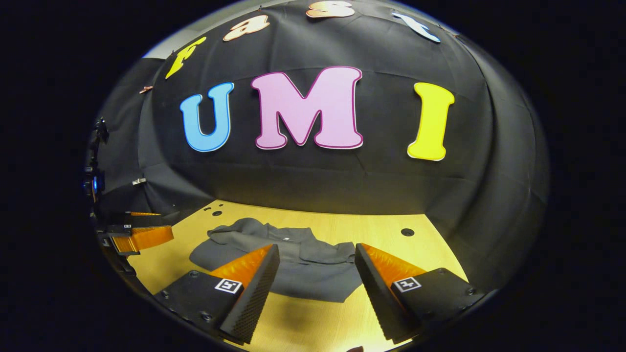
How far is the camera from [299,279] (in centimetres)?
32.5

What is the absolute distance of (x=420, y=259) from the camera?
1.069ft

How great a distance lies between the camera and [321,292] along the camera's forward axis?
26.9cm

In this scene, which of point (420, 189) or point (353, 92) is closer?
point (353, 92)

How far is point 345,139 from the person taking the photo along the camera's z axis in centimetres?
47.0

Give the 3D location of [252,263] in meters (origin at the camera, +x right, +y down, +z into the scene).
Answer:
(-0.051, 0.078, 0.106)

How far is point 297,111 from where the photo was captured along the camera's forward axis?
1.483 feet

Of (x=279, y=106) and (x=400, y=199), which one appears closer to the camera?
(x=279, y=106)

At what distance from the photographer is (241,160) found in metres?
0.582

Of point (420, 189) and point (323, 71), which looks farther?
point (420, 189)

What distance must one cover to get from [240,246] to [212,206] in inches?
16.67

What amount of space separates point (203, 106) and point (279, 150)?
0.421m

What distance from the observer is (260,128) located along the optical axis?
0.500 m

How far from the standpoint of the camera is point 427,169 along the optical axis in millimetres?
458

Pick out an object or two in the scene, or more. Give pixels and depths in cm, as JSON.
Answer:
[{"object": "garment", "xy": [293, 269], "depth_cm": 36.9}]

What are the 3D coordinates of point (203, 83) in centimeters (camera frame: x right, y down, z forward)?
(-48.3, -48.0, 42.4)

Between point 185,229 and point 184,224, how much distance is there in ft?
0.206

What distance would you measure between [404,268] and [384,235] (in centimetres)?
44.9
